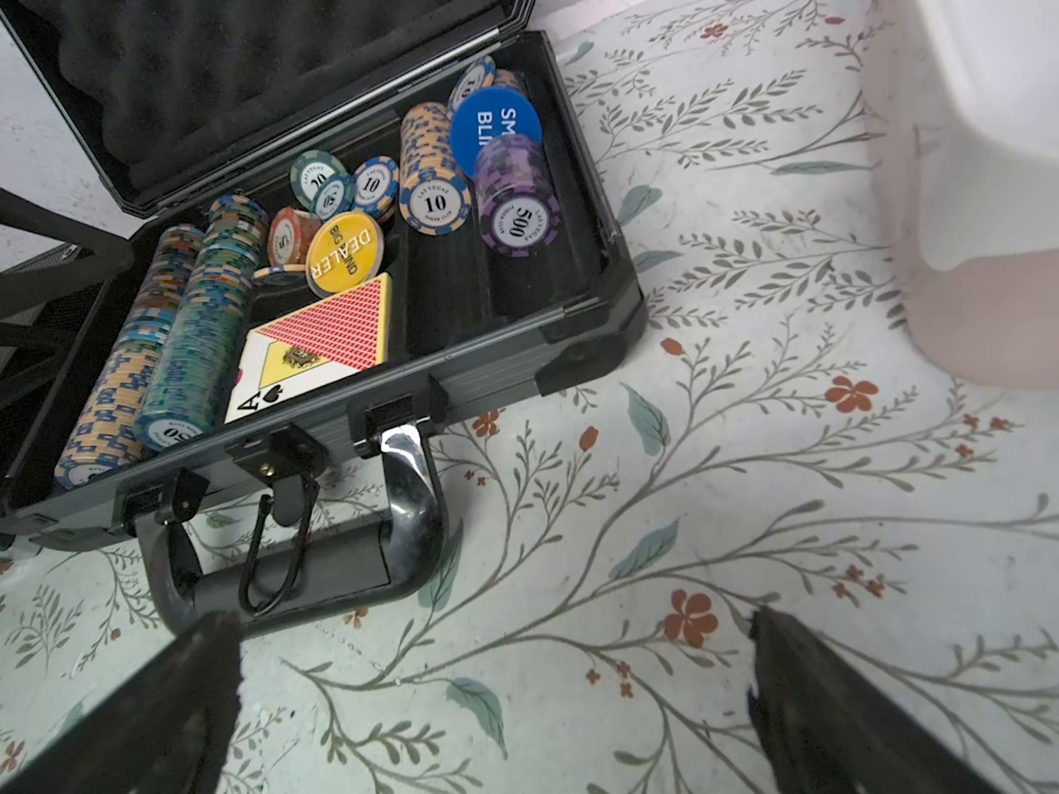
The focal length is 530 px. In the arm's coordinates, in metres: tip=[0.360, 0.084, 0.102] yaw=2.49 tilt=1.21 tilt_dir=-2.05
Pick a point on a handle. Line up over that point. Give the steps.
Handle: at (370, 559)
Spot straight below the gripper: (621, 722)
Error right in the image ≈ -0.083 m
Error up in the image ≈ 0.048 m
Image right, in the arm's axes = (cos(yaw), sin(yaw)) = (cos(2.49), sin(2.49)) = (-0.795, 0.606)
Image up, in the arm's axes = (-sin(yaw), cos(yaw)) = (-0.606, -0.795)
Move = error right * image right + error up * image up = -0.083 * (-0.795, 0.606) + 0.048 * (-0.606, -0.795) = (0.037, -0.088) m
Goal = tip + move = (0.360, 0.084) + (0.037, -0.088) = (0.397, -0.004) m
Distance to move = sqrt(0.037^2 + (-0.088)^2) = 0.095 m
Lined up to begin with (within 0.02 m)? 0.095 >= 0.02, so no
